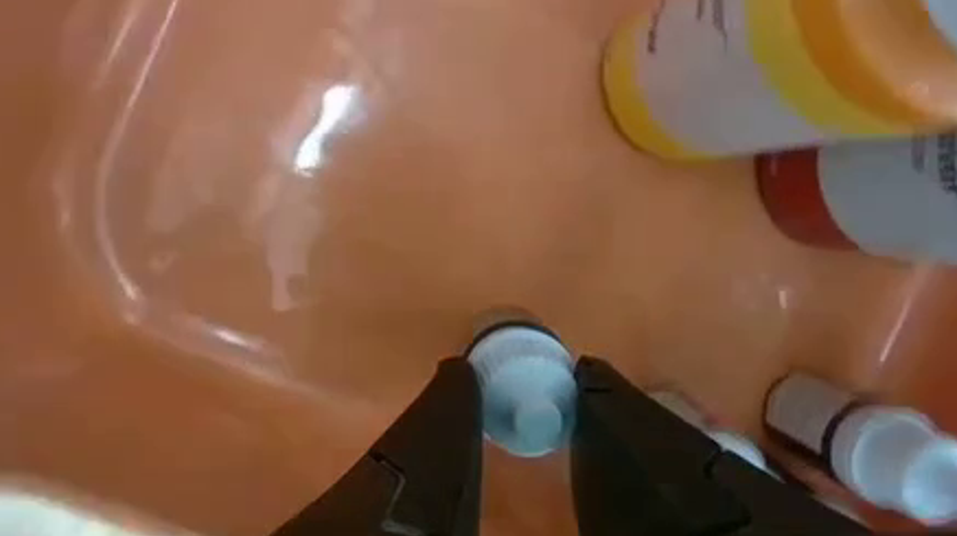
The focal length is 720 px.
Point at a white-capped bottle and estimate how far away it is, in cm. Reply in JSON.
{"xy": [903, 464], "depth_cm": 12.1}
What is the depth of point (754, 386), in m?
0.158
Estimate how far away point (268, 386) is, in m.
0.144
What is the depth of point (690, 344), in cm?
15.5
